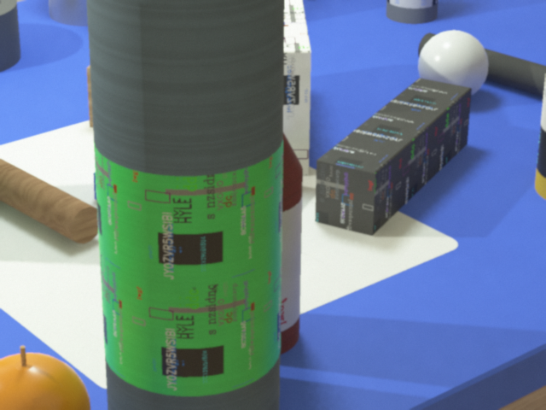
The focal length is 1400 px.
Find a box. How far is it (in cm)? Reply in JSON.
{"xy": [392, 155], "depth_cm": 90.3}
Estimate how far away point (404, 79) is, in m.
1.152
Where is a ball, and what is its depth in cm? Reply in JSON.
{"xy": [454, 60], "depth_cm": 107.5}
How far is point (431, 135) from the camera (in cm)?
95.7
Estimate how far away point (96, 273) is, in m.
0.853
